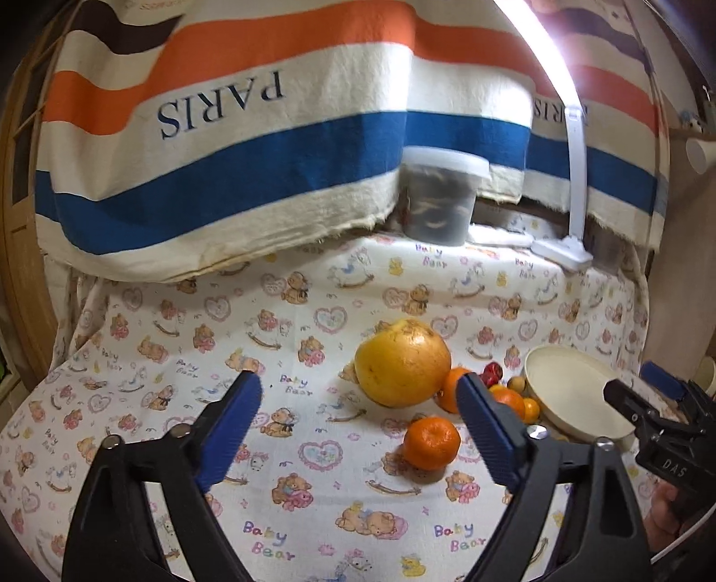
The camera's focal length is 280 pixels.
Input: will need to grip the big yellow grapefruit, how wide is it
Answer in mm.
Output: 85
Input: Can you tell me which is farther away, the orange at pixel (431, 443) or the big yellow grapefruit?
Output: big yellow grapefruit
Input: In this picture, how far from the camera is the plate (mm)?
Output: 289
